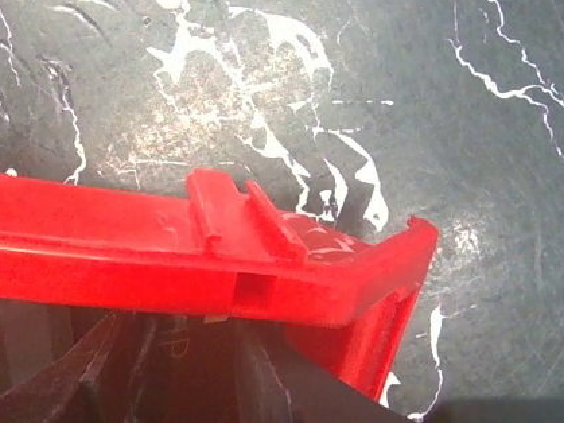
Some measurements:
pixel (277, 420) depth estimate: 88 millimetres
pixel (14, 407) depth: 79 millimetres
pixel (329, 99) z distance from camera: 198 millimetres
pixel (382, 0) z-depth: 196 millimetres
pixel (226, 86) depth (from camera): 196 millimetres
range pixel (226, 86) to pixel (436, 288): 97 millimetres
